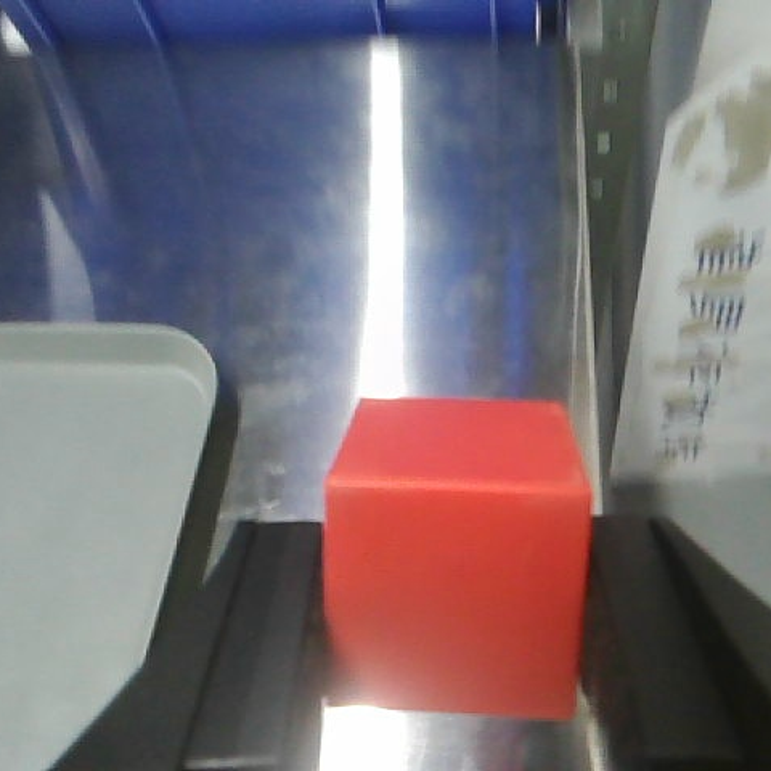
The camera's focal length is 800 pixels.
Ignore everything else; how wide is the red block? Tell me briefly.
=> Somewhere near 32 mm.
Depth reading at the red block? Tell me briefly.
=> I'd say 95 mm.
